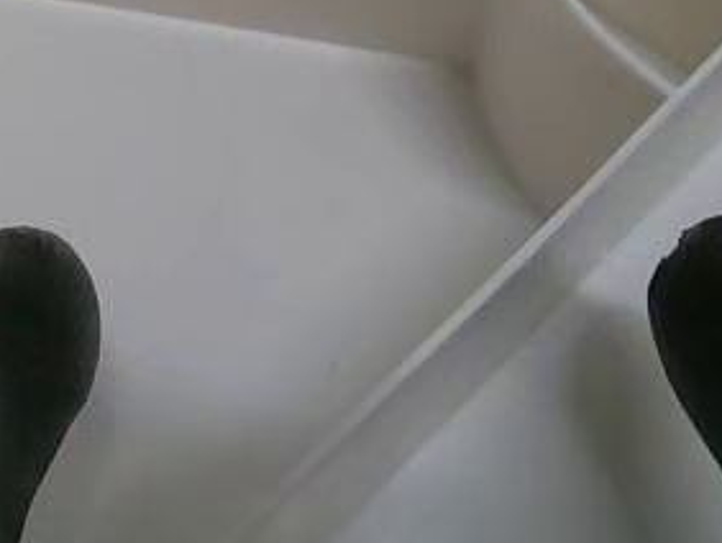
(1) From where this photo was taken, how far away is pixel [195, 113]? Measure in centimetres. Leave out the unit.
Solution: 13.2
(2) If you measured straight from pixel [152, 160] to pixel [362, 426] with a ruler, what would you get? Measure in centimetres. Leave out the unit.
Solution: 5.0
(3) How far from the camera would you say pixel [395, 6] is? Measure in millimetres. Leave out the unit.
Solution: 131
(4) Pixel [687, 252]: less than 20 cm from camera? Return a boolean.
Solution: true
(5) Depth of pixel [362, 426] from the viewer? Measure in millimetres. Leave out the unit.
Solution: 96
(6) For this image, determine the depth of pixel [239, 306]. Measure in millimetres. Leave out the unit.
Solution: 117
